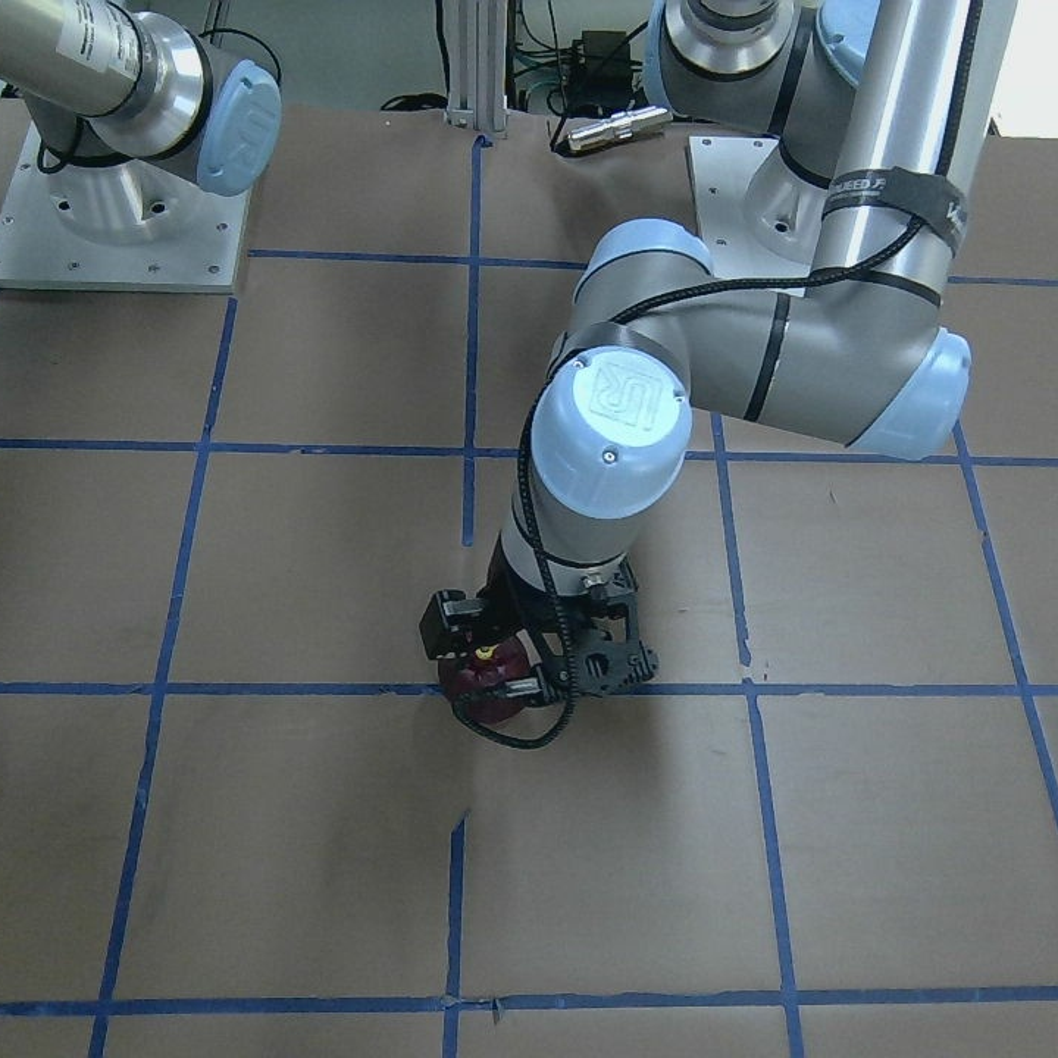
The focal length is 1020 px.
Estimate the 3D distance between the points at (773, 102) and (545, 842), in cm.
69.9
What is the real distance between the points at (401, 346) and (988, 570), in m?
0.601
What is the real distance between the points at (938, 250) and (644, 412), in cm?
20.1
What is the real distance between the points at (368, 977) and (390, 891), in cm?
6.1
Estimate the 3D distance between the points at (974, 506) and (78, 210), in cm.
93.5
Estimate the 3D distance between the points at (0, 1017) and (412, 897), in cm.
29.3
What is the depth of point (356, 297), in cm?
105.3
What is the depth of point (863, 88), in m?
0.570
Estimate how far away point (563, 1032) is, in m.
0.726
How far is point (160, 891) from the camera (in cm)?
76.5
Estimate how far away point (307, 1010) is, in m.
0.727
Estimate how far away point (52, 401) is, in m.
0.983
